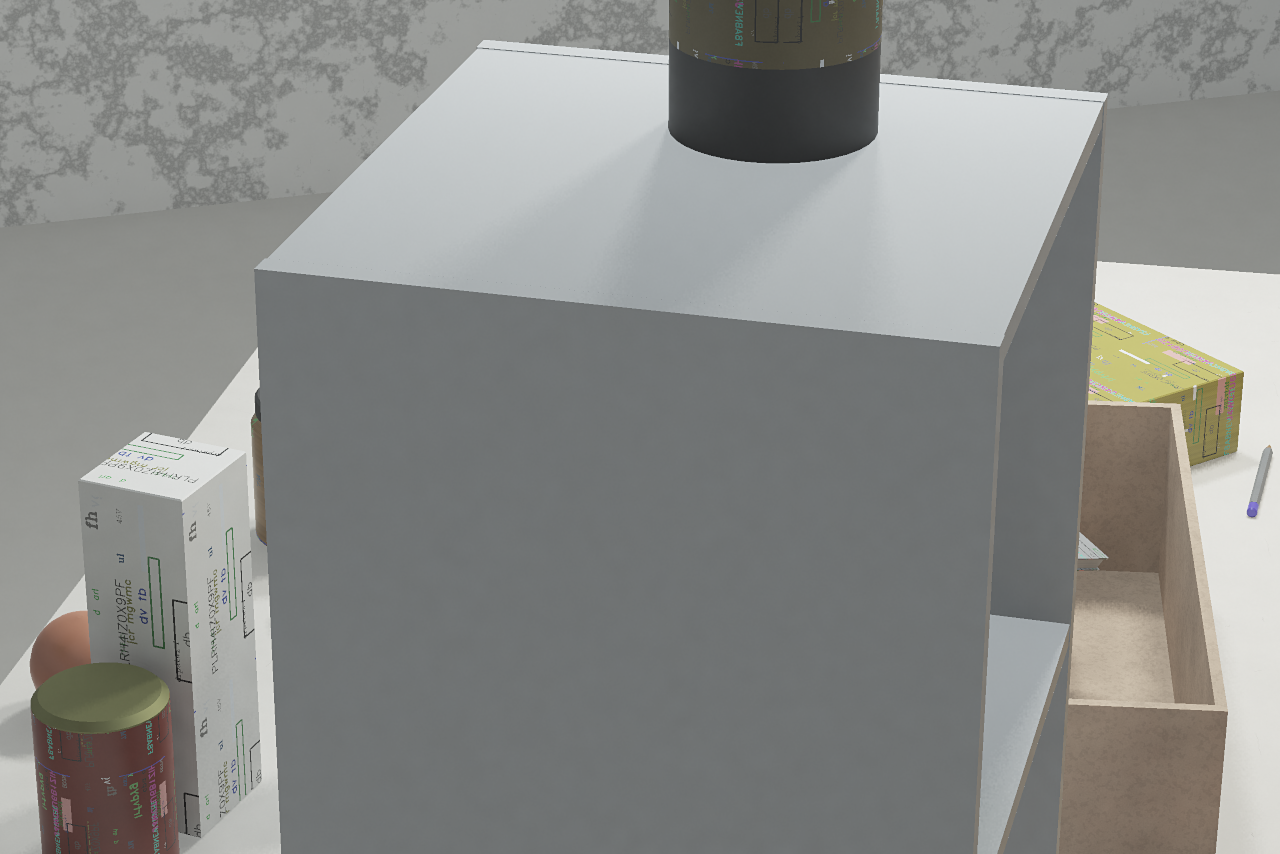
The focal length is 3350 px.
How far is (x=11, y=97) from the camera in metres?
5.13

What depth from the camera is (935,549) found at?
1228mm

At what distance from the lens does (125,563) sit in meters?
1.81

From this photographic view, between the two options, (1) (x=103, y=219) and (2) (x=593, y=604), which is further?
(1) (x=103, y=219)

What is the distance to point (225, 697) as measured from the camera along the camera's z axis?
186.6 cm

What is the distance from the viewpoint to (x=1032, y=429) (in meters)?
1.51

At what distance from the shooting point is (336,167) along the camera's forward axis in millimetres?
5344

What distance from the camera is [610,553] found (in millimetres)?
1264

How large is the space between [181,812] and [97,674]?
0.10 metres

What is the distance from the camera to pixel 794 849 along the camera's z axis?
4.251ft

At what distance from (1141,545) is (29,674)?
0.71 metres

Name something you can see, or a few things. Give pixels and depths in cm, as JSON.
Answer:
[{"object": "box", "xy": [180, 605], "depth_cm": 180.9}]

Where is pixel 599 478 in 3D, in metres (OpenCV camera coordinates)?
(-0.015, 0.019, 1.252)

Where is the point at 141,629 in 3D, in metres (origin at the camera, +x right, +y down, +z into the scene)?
(-0.272, 0.110, 1.827)

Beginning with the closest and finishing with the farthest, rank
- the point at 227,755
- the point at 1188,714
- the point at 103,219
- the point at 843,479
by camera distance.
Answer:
the point at 843,479 → the point at 1188,714 → the point at 227,755 → the point at 103,219

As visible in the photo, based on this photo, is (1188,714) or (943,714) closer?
(943,714)

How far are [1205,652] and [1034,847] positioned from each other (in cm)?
27.7

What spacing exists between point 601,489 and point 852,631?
0.11m
